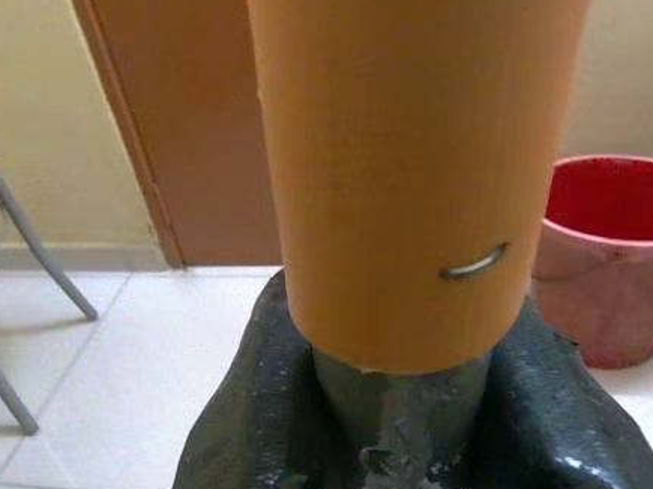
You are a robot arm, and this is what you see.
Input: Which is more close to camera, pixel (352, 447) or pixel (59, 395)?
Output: pixel (352, 447)
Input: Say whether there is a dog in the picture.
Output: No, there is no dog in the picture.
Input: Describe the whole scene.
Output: A large orange cylinder fills the middle of the view, fitted over a grey piece with shiny dark shapes on either side. Behind it is a room with a pale tiled floor, cream walls and a brown door. A reddish bucket stands on the right, and thin grey metal legs show on the left.
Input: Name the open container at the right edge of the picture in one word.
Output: Bucket
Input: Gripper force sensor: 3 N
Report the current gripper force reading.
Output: 3 N
